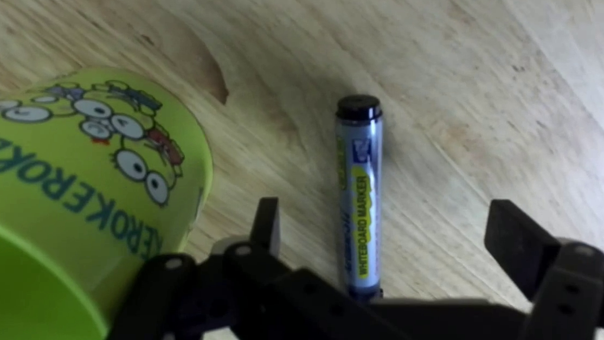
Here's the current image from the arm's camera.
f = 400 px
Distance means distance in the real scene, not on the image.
Straight-line distance, point 523,68 to point 78,166: 15.7 centimetres.
In this image, the depth of point 1,4 is roughly 15.4 centimetres.
Point 213,146 and point 333,75 sit about 6.1 centimetres from each other.
The 3D distance between point 218,110 and point 1,4 comes to 8.9 centimetres.
From the lens, point 218,110 is about 16.9 centimetres away.
